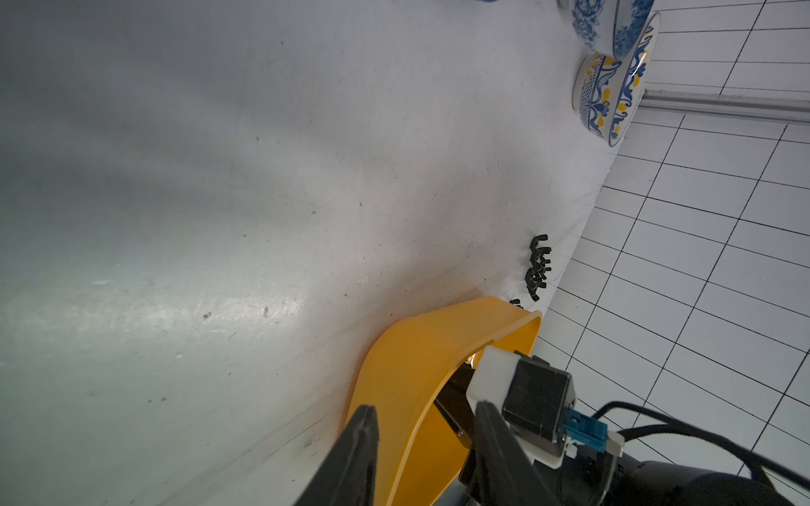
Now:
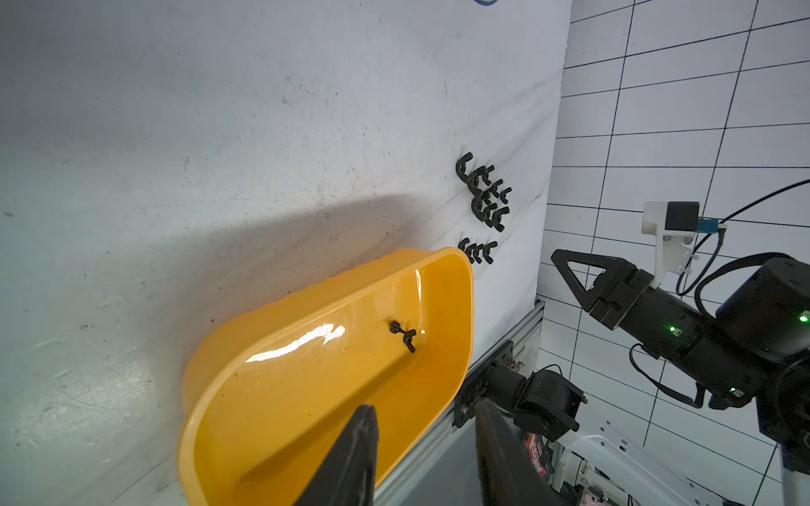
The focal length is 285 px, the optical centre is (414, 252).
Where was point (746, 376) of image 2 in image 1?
moved
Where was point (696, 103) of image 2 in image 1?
[690, 254]
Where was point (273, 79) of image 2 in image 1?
[491, 152]
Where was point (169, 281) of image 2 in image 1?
[392, 277]
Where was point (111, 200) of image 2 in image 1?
[401, 210]
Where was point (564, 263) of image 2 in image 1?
moved
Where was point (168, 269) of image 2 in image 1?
[396, 268]
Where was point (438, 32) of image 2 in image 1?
[562, 143]
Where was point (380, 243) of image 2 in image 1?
[477, 286]
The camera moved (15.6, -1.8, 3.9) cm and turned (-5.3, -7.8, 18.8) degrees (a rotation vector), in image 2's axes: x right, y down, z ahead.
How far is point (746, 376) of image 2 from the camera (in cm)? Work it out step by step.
In image 1: it moved, so can't triangulate
Depth ≈ 23.3 cm
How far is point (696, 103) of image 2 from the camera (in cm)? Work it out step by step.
In image 1: (690, 254)
Lens distortion: small, but non-square pixels can throw off triangulation
Depth ≈ 47.1 cm
